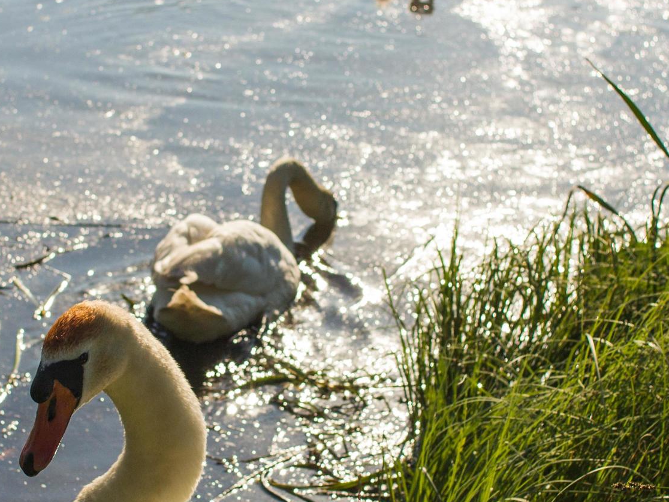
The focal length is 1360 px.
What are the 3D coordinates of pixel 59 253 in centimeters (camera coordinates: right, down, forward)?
(-137, 1, 671)

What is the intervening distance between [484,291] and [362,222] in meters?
2.47

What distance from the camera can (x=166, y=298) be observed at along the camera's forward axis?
6.13 metres

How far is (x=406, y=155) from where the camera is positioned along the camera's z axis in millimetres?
8159

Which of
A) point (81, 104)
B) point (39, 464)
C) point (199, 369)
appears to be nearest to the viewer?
point (39, 464)

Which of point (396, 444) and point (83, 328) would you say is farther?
point (396, 444)

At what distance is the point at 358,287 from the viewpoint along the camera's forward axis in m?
6.75

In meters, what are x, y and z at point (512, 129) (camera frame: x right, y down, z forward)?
(1.10, -0.75, 8.50)

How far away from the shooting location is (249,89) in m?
9.06

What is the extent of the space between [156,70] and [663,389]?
6.13 meters

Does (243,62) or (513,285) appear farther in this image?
(243,62)

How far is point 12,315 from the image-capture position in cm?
606

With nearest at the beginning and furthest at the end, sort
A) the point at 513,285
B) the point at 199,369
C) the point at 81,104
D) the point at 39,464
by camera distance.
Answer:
the point at 39,464
the point at 513,285
the point at 199,369
the point at 81,104

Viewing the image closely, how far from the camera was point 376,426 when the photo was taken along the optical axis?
211 inches

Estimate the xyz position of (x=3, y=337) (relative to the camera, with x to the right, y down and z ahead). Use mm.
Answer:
(-1444, 377, 5879)

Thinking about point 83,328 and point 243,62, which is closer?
point 83,328

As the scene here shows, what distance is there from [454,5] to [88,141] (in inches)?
158

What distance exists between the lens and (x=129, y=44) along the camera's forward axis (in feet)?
32.1

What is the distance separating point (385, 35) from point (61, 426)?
7194 mm

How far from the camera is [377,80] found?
9.39m

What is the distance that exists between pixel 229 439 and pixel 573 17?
6.37 metres

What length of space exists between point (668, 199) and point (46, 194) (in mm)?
3422

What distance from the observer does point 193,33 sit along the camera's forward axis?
9.98m
